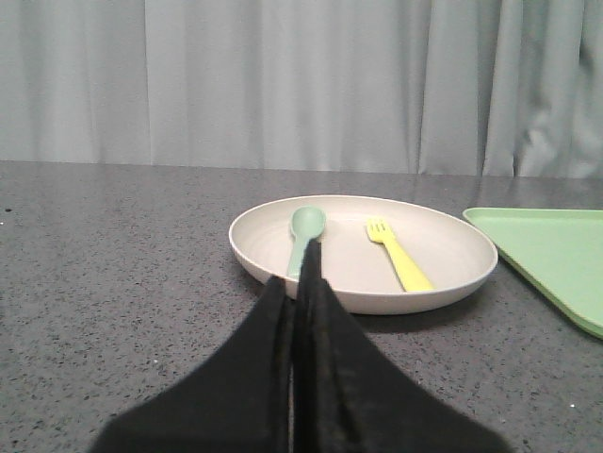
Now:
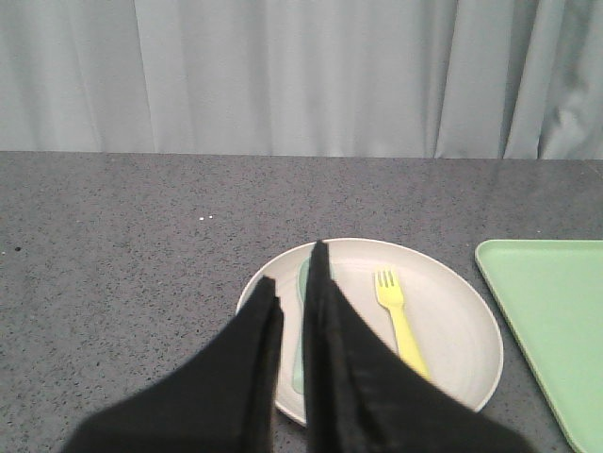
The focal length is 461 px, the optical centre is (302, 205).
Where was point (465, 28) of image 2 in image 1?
[437, 48]
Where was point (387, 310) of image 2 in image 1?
[381, 243]
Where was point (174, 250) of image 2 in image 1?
[167, 216]
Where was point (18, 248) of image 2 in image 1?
[9, 213]
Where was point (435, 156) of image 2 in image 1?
[419, 172]
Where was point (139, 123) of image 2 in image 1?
[138, 135]
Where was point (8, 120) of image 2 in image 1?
[11, 131]
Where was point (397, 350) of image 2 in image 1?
[392, 267]
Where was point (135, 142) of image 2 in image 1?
[132, 154]
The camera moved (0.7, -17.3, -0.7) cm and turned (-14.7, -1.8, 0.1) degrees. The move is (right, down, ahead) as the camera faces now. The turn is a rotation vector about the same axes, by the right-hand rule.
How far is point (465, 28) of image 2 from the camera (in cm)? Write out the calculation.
In image 1: (437, 48)
Lens distortion: small
Without the rotation = (437, 48) rotated by (14.7, 1.8, -0.1) degrees = (472, -103)
Shift in y = -103 - 28 = -131 px
Pixels from centre = -103 - 205 = -308 px
Depth = (focal length · move down - pixels from centre · move ahead) / shift = (461 · (-17.3) - (-308) · (-0.7)) / (-131) = (-7975.3 - 215.6) / (-131) = -8190.9 / (-131) = 62.5 cm
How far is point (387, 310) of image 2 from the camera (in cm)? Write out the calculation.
In image 1: (381, 243)
Lens distortion: small
Without the rotation = (381, 243) rotated by (14.7, 1.8, -0.1) degrees = (397, 124)
Shift in y = 124 - 310 = -186 px
Pixels from centre = 124 - 205 = -81 px
Depth = (focal length · move down - pixels from centre · move ahead) / shift = (461 · (-17.3) - (-81) · (-0.7)) / (-186) = (-7975.3 - 56.7) / (-186) = -8032 / (-186) = 43.2 cm
